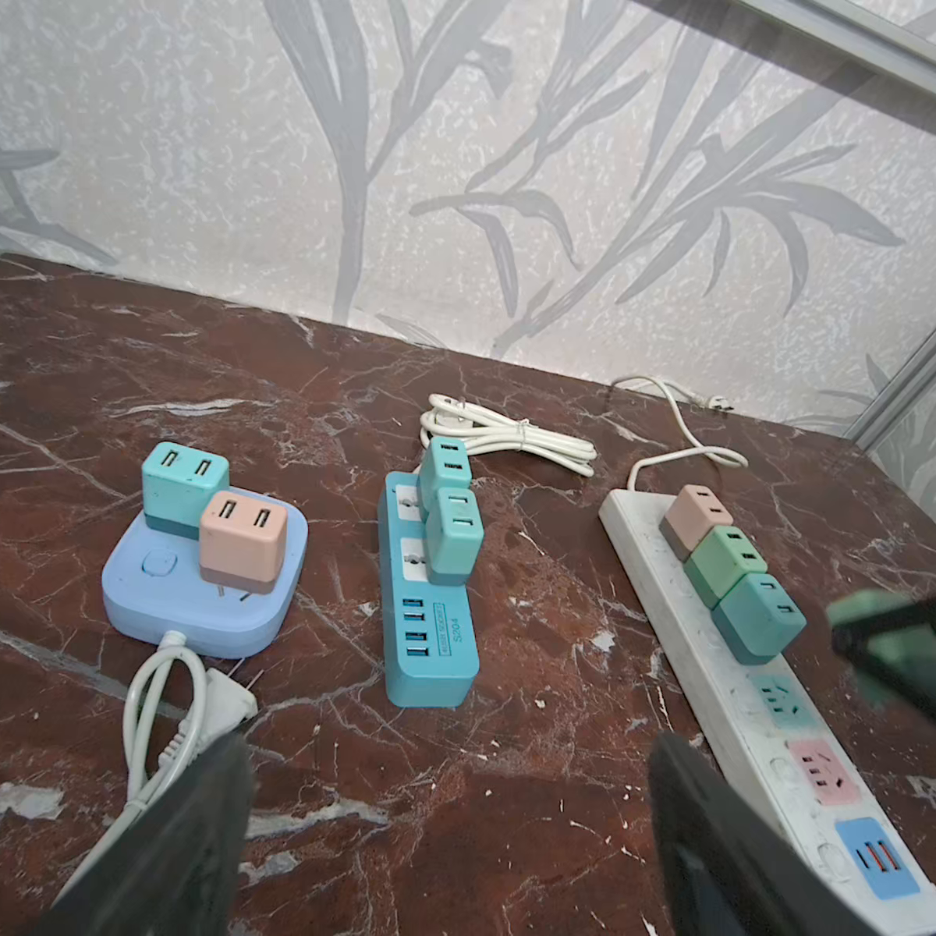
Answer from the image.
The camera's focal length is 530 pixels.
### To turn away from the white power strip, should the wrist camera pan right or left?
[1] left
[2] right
1

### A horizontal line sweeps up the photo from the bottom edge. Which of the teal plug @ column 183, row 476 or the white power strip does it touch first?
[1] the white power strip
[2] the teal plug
1

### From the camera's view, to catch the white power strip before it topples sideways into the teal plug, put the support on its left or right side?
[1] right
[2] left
2

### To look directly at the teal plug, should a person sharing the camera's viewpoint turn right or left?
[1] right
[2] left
2

